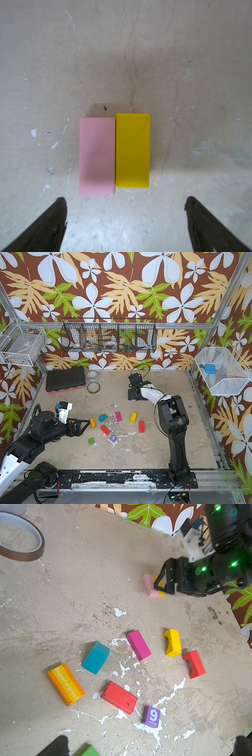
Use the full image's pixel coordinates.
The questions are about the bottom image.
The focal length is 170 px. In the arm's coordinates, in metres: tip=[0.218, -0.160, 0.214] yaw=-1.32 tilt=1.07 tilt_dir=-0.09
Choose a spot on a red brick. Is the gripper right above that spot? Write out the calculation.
Red brick: pixel (119, 698)
Going straight down, the gripper lands at: (75, 751)
Gap right in the image ≈ 0.054 m
Gap up in the image ≈ 0.076 m
Image right, in the arm's axes = (cos(yaw), sin(yaw)) = (cos(-1.32), sin(-1.32)) = (0.248, -0.969)
Image up, in the arm's axes = (-sin(yaw), cos(yaw)) = (0.969, 0.248)
Move = gap right · image right + gap up · image up = 0.054 · (0.248, -0.969) + 0.076 · (0.969, 0.248) = (0.087, -0.033) m
New position = tip + move = (0.218, -0.160) + (0.087, -0.033) = (0.305, -0.193) m
Distance to move = √(0.087² + (-0.033)²) = 0.093 m
Lined up (within 0.02 m)? 0.093 ≥ 0.02, so no
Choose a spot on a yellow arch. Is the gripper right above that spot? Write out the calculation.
Yellow arch: pixel (172, 642)
Going straight down, the gripper lands at: (75, 751)
Gap right in the image ≈ 0.168 m
Gap up in the image ≈ 0.209 m
Image right, in the arm's axes = (cos(yaw), sin(yaw)) = (cos(-1.32), sin(-1.32)) = (0.248, -0.969)
Image up, in the arm's axes = (-sin(yaw), cos(yaw)) = (0.969, 0.248)
Move = gap right · image right + gap up · image up = 0.168 · (0.248, -0.969) + 0.209 · (0.969, 0.248) = (0.244, -0.111) m
New position = tip + move = (0.218, -0.160) + (0.244, -0.111) = (0.462, -0.271) m
Distance to move = √(0.244² + (-0.111)²) = 0.268 m
Lined up (within 0.02 m)? 0.268 ≥ 0.02, so no
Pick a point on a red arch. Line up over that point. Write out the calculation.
Red arch: pixel (193, 664)
Going straight down, the gripper lands at: (75, 751)
Gap right in the image ≈ 0.236 m
Gap up in the image ≈ 0.175 m
Image right, in the arm's axes = (cos(yaw), sin(yaw)) = (cos(-1.32), sin(-1.32)) = (0.248, -0.969)
Image up, in the arm's axes = (-sin(yaw), cos(yaw)) = (0.969, 0.248)
Move = gap right · image right + gap up · image up = 0.236 · (0.248, -0.969) + 0.175 · (0.969, 0.248) = (0.228, -0.185) m
New position = tip + move = (0.218, -0.160) + (0.228, -0.185) = (0.446, -0.345) m
Distance to move = √(0.228² + (-0.185)²) = 0.294 m
Lined up before moving (within 0.02 m)? 0.294 ≥ 0.02, so no
